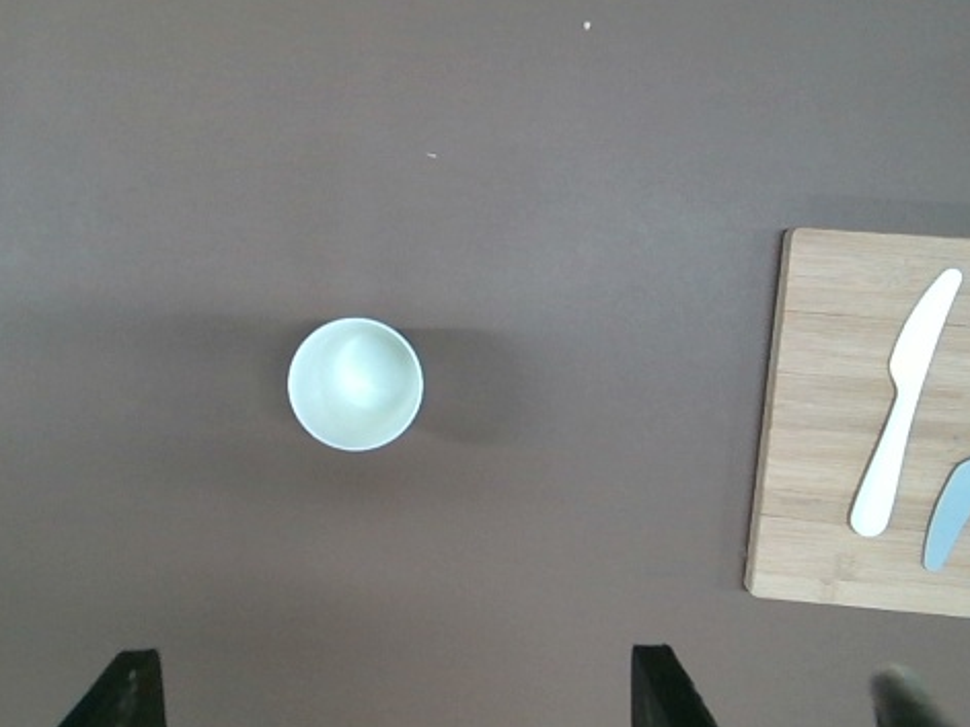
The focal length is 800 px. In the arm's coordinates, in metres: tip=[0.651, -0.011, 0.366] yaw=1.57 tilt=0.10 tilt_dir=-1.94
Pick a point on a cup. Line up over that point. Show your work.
Cup: at (354, 374)
Where the gripper would land: (477, 412)
Error right in the picture ≈ -0.083 m
Error up in the picture ≈ 0.026 m
Picture right, in the arm's axes = (cos(yaw), sin(yaw)) = (cos(1.57), sin(1.57)) = (0.001, 1.000)
Picture up, in the arm's axes = (-sin(yaw), cos(yaw)) = (-1.000, 0.001)
Move = error right × picture right + error up × picture up = -0.083 × (0.001, 1.000) + 0.026 × (-1.000, 0.001) = (-0.026, -0.083) m
New position = tip + move = (0.651, -0.011) + (-0.026, -0.083) = (0.625, -0.094) m
Distance to move = √((-0.026)² + (-0.083)²) = 0.087 m
Lined up before the move (within 0.02 m)? 0.087 ≥ 0.02, so no
